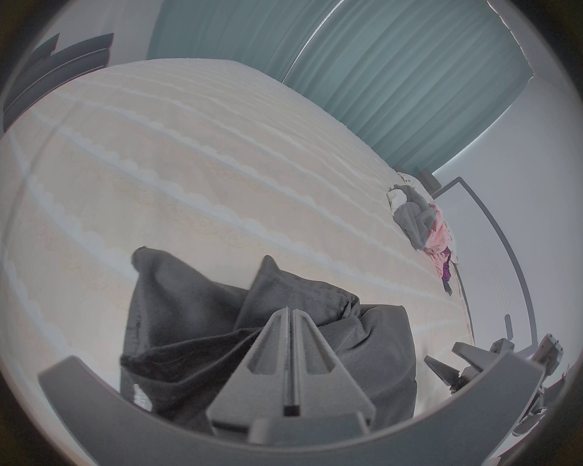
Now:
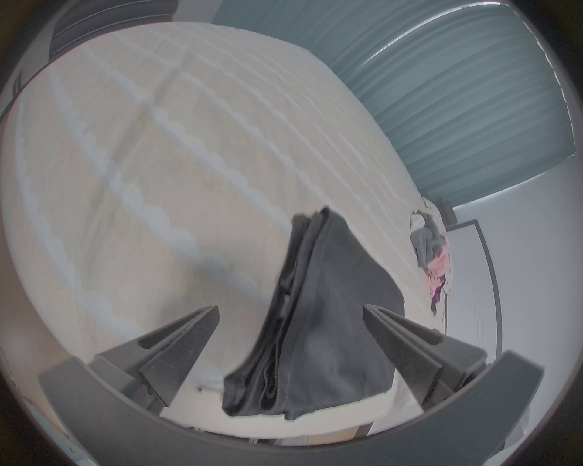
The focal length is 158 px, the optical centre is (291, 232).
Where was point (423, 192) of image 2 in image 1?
[397, 167]
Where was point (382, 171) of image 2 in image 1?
[335, 153]
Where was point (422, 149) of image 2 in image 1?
[382, 124]
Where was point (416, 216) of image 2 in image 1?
[394, 192]
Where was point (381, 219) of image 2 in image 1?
[341, 209]
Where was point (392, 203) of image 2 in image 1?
[357, 185]
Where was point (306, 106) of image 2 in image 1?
[205, 106]
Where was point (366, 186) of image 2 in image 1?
[305, 172]
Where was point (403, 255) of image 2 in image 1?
[389, 246]
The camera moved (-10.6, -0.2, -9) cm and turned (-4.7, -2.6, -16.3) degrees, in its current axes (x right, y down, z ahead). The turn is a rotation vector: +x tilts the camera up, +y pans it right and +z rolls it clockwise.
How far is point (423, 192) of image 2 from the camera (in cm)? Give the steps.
Same point in image 1: (397, 167)
Lens distortion: too large to triangulate
Depth by eye ≈ 136.9 cm
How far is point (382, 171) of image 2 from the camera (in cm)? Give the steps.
Same point in image 1: (335, 153)
Lens distortion: too large to triangulate
Depth by eye ≈ 47.0 cm
